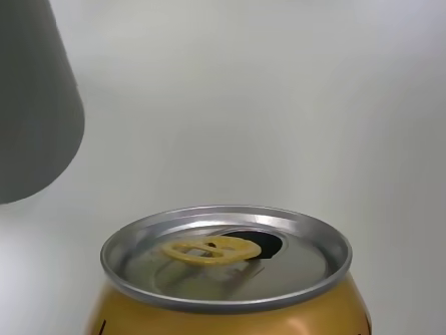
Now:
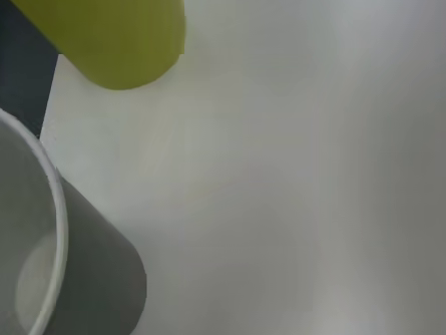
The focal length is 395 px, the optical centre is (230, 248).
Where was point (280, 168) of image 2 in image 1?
[268, 69]
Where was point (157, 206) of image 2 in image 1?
[118, 66]
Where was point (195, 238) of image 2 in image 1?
[151, 112]
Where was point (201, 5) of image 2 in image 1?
out of view
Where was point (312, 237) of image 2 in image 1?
[283, 147]
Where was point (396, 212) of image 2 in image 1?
[380, 149]
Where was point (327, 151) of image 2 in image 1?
[323, 69]
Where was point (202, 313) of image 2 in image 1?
[133, 193]
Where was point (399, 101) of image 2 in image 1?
[411, 45]
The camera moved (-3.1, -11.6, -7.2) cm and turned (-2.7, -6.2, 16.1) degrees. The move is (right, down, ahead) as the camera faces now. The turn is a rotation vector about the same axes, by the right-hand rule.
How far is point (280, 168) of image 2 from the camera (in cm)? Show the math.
Match in image 1: (268, 69)
Lens distortion: small
Without the rotation = (268, 69) rotated by (2.7, 6.2, -16.1) degrees = (257, 35)
Shift in y = 35 - 168 = -133 px
Pixels from centre = 35 - 248 = -213 px
Depth = (focal length * move down - pixels from centre * move ahead) / shift = (395 * (-11.6) - (-213) * (-7.2)) / (-133) = (-4582 - 1533.6) / (-133) = -6115.6 / (-133) = 46.0 cm
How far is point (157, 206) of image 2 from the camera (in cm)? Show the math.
Match in image 1: (118, 66)
Lens distortion: small
Without the rotation = (118, 66) rotated by (2.7, 6.2, -16.1) degrees = (113, 82)
Shift in y = 82 - 206 = -124 px
Pixels from centre = 82 - 248 = -166 px
Depth = (focal length * move down - pixels from centre * move ahead) / shift = (395 * (-11.6) - (-166) * (-7.2)) / (-124) = (-4582 - 1195.2) / (-124) = -5777.2 / (-124) = 46.6 cm
